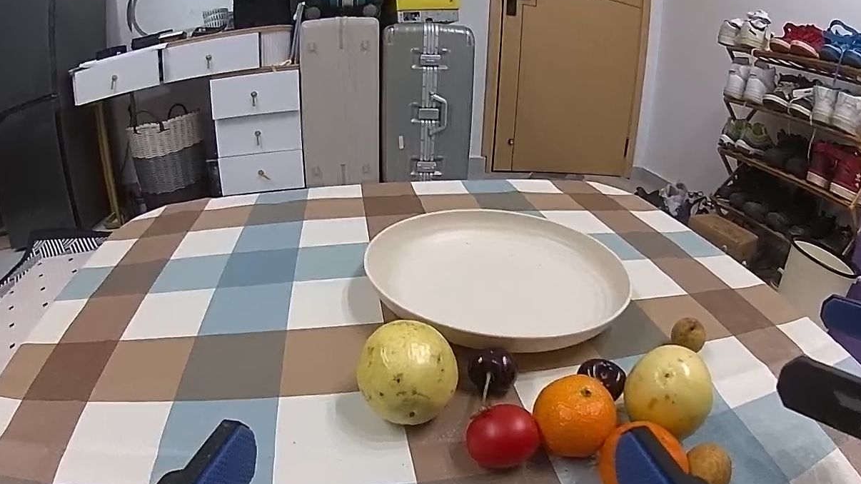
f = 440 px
Question: Looking at the red round tomato at (501, 435) and the large pale yellow-green round fruit at (408, 372), which would measure shorter in length if you took a ruler to it?
Answer: the red round tomato

Question: what move in the camera's directions, left/right, up/down and forward/back, gets the large pale yellow-green round fruit at (408, 372) to where the red round tomato at (501, 435) is?
Answer: 4.1 cm to the right; 2.6 cm down; 0.9 cm back

